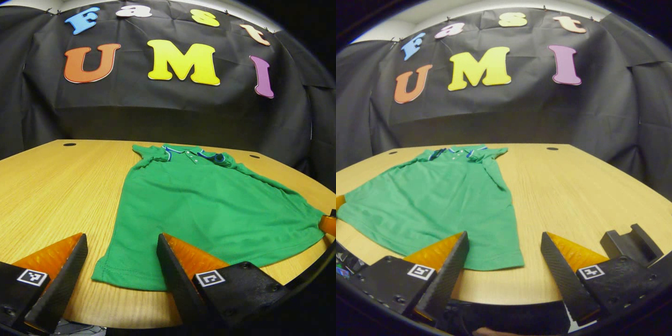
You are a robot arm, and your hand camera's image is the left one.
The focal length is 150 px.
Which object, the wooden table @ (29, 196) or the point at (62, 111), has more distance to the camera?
The point at (62, 111), I'd say.

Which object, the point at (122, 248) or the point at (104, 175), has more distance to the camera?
The point at (104, 175), I'd say.

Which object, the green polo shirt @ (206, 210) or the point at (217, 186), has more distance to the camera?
The point at (217, 186), I'd say.

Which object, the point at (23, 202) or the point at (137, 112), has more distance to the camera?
The point at (137, 112), I'd say.

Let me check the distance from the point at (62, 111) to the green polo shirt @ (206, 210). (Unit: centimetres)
approx 76.5 cm

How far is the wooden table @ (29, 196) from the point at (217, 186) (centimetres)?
About 33.0 cm.

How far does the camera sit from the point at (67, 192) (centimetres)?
About 19.5 cm from the camera.

